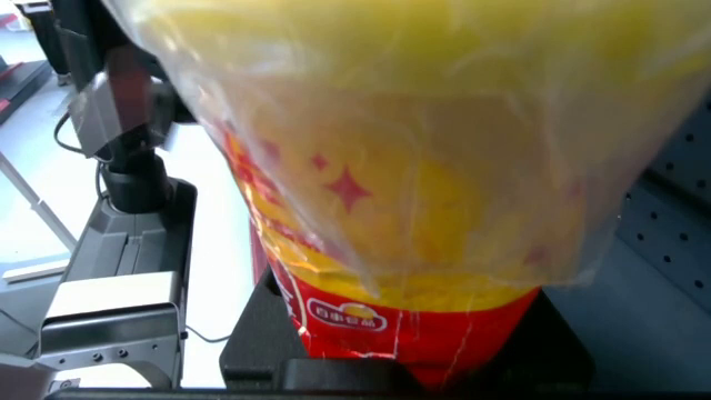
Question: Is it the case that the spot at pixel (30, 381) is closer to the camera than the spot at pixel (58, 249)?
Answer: yep

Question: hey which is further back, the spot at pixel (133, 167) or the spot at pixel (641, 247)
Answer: the spot at pixel (133, 167)

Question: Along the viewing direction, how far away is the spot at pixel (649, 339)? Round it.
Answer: ~25 cm

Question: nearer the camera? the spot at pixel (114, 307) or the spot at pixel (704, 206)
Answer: the spot at pixel (704, 206)

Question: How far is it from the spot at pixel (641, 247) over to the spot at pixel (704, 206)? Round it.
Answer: ~5 cm

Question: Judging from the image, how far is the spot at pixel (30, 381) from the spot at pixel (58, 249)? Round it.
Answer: ~123 cm

